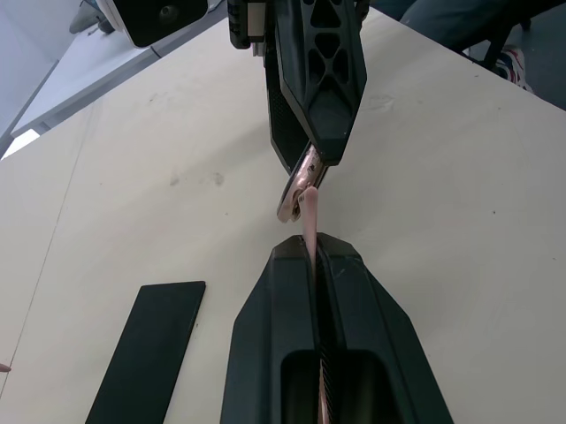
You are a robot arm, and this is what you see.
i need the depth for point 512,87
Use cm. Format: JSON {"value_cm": 21.2}
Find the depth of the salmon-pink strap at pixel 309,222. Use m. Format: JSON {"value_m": 0.091}
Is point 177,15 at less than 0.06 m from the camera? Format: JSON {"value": false}
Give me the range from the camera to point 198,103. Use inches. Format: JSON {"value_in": 15.7}
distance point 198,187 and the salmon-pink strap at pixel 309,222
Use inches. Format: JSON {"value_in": 8.5}
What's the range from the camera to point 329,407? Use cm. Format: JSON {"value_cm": 6.9}
